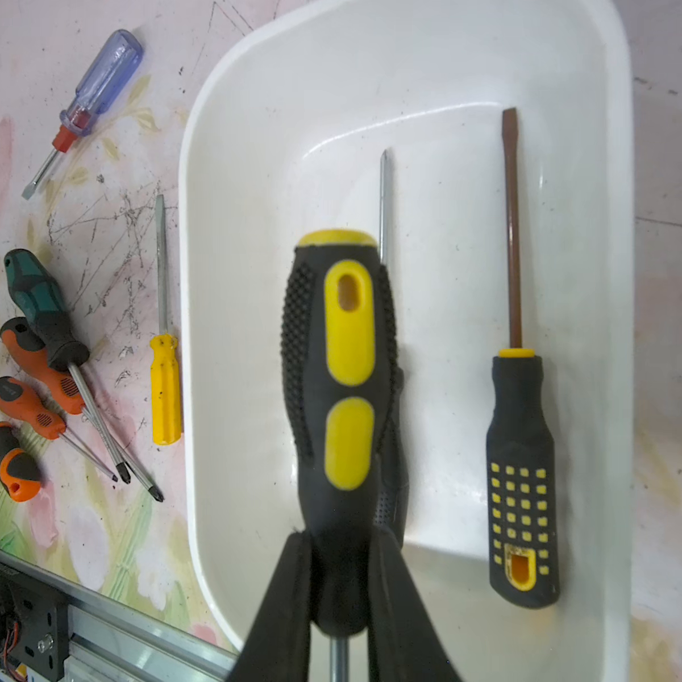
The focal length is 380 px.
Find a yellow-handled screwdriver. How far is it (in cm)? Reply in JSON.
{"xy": [164, 344], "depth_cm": 26.1}
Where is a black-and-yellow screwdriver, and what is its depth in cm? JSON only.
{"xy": [524, 566], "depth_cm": 14.8}
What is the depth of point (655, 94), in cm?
15.0
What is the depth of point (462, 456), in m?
0.183
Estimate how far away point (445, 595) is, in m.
0.179
